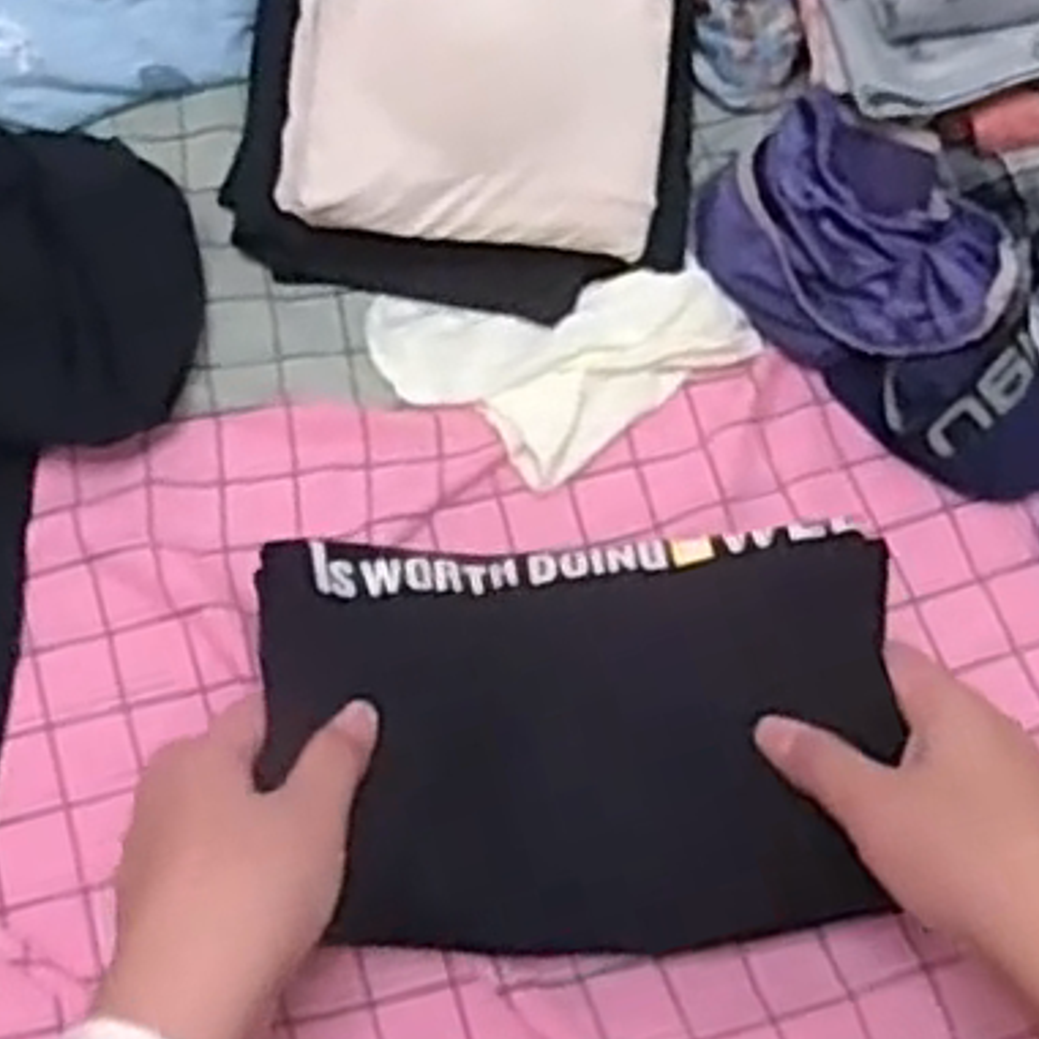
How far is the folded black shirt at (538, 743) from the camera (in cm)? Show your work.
Endpoints: (257, 760), (904, 739)
True size: about 24.2 cm
Apparent size = sqrt((904 - 257)^2 + (760 - 739)^2) = 647 px
Focal length: about 1590 px
Depth = focal length * true size / apparent size = 1590 * 24.2 / 647 = 59.5 cm
